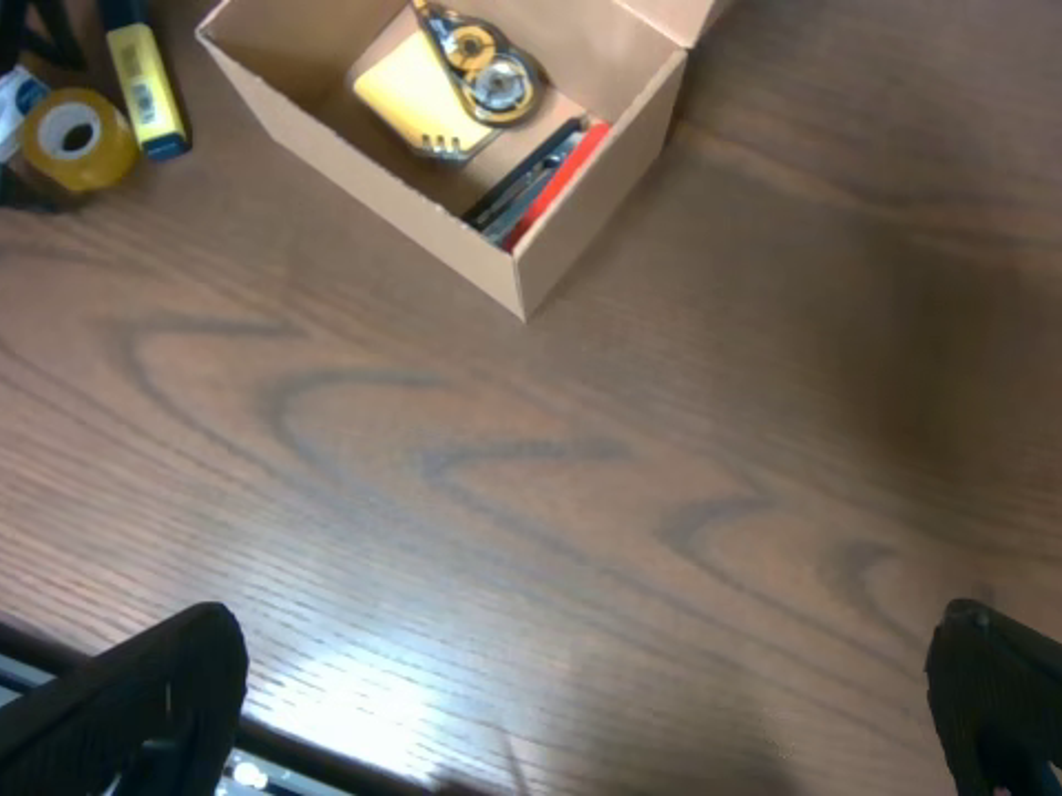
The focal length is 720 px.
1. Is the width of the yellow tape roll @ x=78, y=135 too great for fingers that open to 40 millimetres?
Yes
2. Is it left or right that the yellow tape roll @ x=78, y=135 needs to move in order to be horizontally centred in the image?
Right
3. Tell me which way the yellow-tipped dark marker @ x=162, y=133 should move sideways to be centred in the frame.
Right
